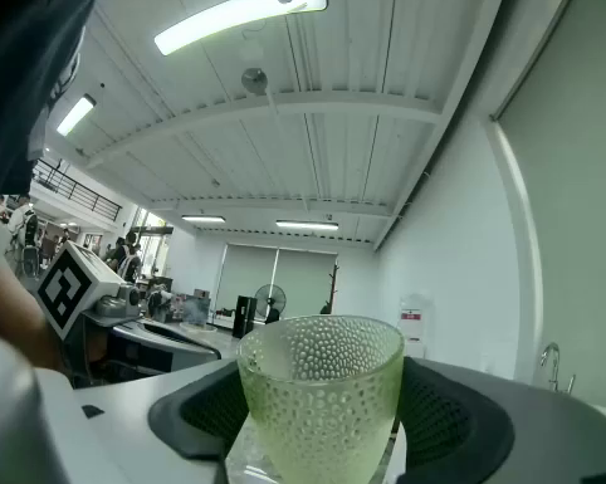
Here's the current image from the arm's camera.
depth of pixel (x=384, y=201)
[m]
2.99
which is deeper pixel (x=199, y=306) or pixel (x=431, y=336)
pixel (x=199, y=306)
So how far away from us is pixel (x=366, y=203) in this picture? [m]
3.16
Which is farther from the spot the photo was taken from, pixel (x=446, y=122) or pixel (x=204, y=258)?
pixel (x=204, y=258)
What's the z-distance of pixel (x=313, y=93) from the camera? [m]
1.50
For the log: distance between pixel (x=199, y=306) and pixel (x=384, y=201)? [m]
5.16
